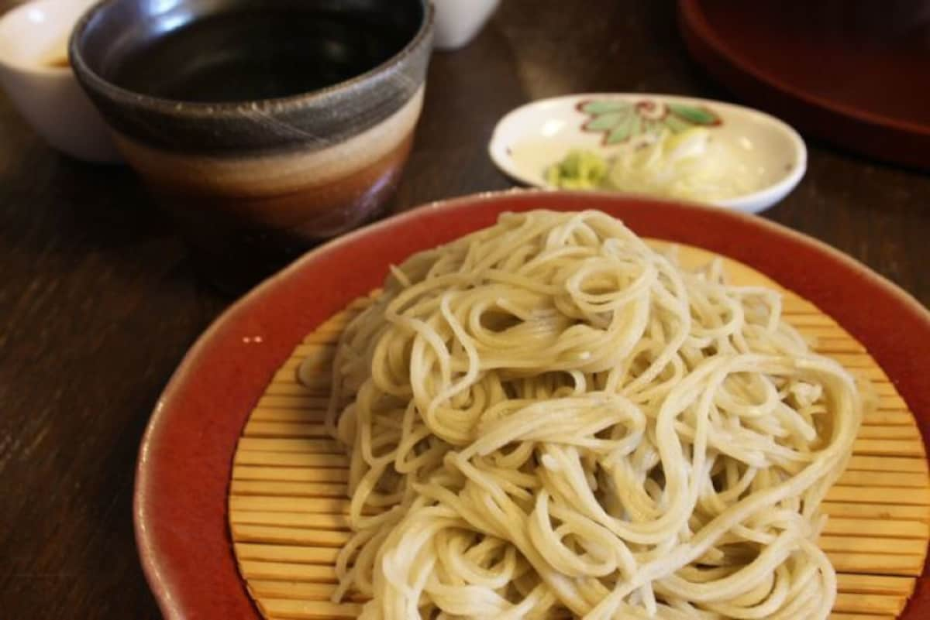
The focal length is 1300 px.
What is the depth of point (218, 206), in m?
0.389
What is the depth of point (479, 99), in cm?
52.3
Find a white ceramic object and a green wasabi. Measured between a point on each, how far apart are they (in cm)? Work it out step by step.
White ceramic object: pixel (645, 115), depth ≈ 48.6 cm
Green wasabi: pixel (577, 171), depth ≈ 46.1 cm
Gap across the image ≈ 3.6 cm
Depth gap = 48.6 - 46.1 = 2.5 cm
Distance = √(gap across the image² + depth gap²) = √(3.6² + 2.5²) = 4.4 cm
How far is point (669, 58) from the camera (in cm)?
54.4
